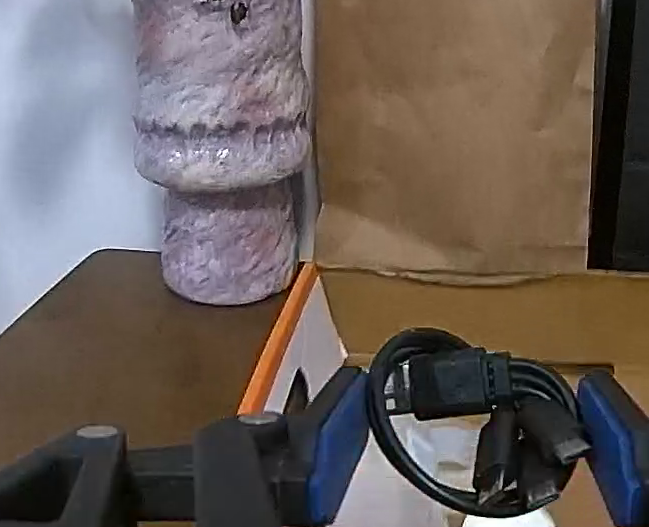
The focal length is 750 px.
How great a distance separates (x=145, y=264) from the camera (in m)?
0.639

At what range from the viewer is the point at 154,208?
0.678 metres

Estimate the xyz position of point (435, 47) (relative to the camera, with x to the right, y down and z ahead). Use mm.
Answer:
(76, -152, 506)

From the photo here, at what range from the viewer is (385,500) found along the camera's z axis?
0.357 m

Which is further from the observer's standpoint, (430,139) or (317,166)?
(317,166)

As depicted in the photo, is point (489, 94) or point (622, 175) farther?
point (489, 94)

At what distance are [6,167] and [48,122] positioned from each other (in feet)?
0.246

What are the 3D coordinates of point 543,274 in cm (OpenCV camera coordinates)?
(13.1, 0.7, 43.7)

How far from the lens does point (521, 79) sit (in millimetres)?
493

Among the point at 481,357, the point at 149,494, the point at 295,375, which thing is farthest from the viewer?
the point at 295,375

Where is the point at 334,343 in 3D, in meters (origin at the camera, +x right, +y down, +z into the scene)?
(0.005, 0.049, 0.459)

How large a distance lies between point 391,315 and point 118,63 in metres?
0.350

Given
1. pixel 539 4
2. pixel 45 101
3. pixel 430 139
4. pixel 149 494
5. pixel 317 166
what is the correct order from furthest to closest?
pixel 45 101
pixel 317 166
pixel 430 139
pixel 539 4
pixel 149 494

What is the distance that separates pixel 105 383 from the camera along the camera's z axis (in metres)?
0.470

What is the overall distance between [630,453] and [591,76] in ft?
1.446

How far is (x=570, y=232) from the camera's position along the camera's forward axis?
51.6 cm

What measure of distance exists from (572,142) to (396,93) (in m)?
0.131

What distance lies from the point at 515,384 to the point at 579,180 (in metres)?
0.390

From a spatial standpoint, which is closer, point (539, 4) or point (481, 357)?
point (481, 357)

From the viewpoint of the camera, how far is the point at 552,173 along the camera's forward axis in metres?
0.506

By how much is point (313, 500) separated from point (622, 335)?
0.388 metres

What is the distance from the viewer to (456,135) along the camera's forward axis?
51.6 cm

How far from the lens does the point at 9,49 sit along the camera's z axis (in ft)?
2.144
